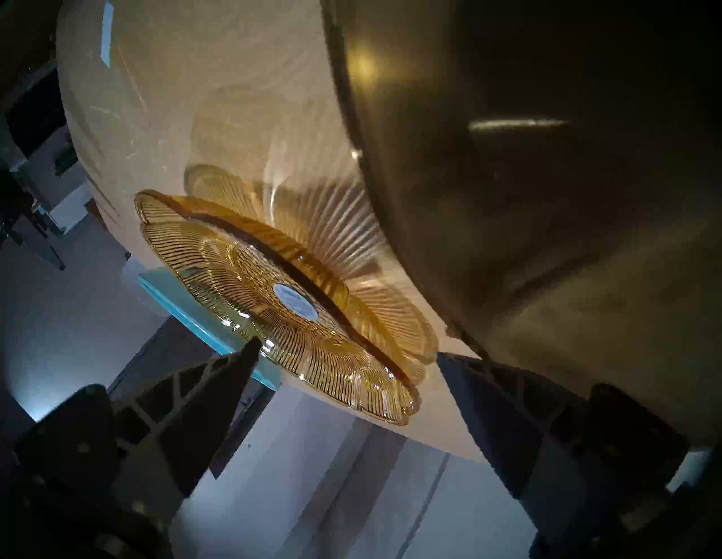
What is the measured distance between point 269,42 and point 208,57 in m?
0.031

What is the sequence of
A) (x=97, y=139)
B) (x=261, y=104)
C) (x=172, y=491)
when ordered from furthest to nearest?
(x=97, y=139)
(x=261, y=104)
(x=172, y=491)

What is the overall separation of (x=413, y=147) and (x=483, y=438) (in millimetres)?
94

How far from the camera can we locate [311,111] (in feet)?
0.260

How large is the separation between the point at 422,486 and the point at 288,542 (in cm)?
94.2

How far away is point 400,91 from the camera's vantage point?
0.203 ft

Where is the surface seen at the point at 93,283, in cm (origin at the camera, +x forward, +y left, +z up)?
(282.9, 316.6, -7.4)

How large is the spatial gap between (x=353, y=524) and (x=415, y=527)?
1.459ft

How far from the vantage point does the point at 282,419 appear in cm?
286.1

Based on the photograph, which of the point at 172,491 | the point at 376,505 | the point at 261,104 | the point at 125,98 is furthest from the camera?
the point at 376,505

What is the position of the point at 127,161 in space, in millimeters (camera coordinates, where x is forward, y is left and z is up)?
(189, 181, 93)

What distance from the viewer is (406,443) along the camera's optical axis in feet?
5.504

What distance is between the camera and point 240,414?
10.457ft

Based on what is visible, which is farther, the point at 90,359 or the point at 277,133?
the point at 90,359

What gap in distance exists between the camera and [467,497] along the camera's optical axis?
1041mm

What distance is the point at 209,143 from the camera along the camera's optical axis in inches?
4.64

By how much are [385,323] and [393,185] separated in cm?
8.4

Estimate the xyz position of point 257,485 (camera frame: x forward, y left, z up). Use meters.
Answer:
(2.010, 0.799, -1.710)

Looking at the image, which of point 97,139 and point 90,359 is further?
point 90,359

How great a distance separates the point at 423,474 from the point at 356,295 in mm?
1765

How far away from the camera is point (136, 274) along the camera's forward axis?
1.400m

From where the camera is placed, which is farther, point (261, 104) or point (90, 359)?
point (90, 359)

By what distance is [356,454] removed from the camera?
182.8 cm
